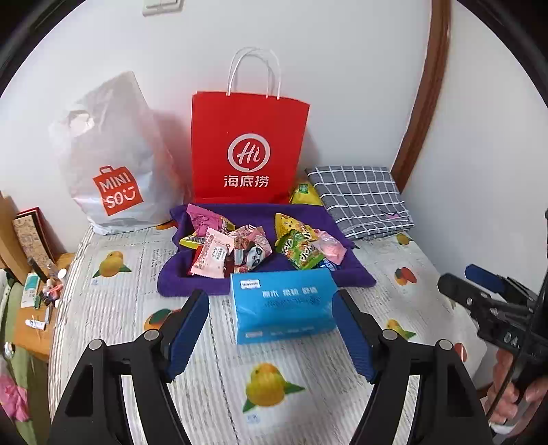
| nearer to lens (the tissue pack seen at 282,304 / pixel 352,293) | the tissue pack seen at 282,304 |
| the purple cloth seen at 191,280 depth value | 29.4 centimeters |
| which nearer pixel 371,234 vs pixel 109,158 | pixel 109,158 |
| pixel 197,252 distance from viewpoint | 34.1 centimeters |
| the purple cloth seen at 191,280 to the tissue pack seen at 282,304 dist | 13.8 centimeters |
